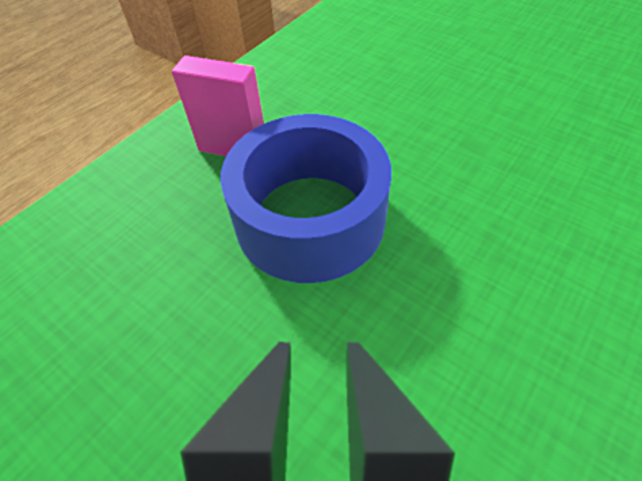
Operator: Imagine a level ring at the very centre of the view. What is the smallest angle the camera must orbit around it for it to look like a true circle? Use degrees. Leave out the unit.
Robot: 36
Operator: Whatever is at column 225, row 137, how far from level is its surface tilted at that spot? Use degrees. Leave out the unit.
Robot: 90
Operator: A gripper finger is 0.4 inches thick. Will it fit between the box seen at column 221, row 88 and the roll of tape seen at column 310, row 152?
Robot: Yes
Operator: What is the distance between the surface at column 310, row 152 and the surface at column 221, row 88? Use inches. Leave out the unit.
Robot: 2.8
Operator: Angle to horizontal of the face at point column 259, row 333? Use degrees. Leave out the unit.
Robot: 0
